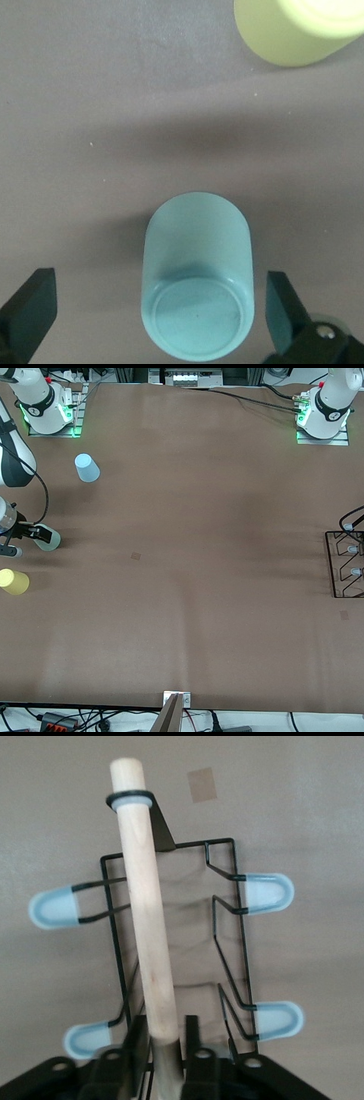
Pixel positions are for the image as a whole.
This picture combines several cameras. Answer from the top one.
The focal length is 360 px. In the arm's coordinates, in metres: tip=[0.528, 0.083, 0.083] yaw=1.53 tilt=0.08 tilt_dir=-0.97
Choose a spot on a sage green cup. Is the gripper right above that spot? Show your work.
Sage green cup: at (197, 286)
Spot straight below the gripper: (167, 265)
Offset right in the image: about 0.014 m
Offset up in the image: about -0.007 m
Image right, in the arm's axes = (cos(yaw), sin(yaw)) = (cos(1.53), sin(1.53)) = (0.041, 0.999)
Image up, in the arm's axes = (-sin(yaw), cos(yaw)) = (-0.999, 0.041)
Move = offset right * image right + offset up * image up = 0.014 * (0.041, 0.999) + (-0.007) * (-0.999, 0.041) = (0.008, 0.014) m
Target = tip + move = (0.528, 0.083) + (0.008, 0.014) = (0.536, 0.097) m
Length of the move = sqrt(0.008^2 + 0.014^2) = 0.016 m
Lined up (within 0.02 m)? 0.016 < 0.02, so yes
